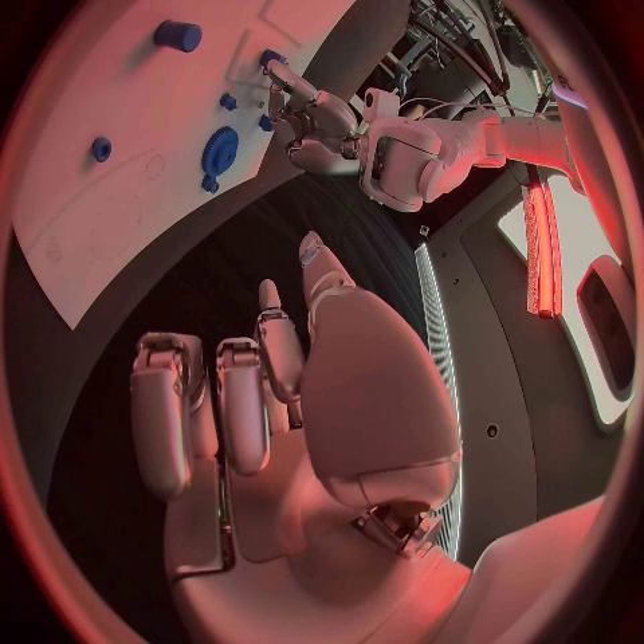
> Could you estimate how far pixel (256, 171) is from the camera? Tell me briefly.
Maybe 33.5 cm.
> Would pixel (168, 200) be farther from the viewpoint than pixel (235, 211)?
nope
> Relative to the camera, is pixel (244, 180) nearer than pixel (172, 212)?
nope
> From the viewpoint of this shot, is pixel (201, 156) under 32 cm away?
yep
